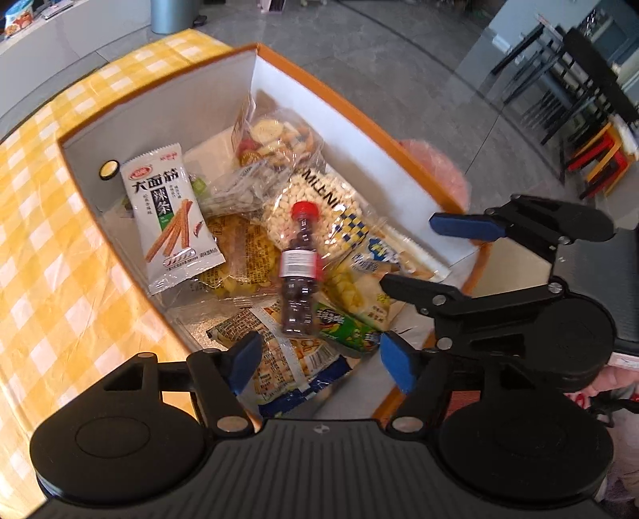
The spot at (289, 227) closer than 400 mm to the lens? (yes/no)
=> yes
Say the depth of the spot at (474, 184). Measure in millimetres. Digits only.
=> 1056
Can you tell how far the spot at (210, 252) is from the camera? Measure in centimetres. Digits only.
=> 19.7
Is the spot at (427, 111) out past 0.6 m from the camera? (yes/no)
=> yes
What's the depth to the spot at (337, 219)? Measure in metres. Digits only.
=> 0.215
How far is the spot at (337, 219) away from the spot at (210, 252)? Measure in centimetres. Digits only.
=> 9.4
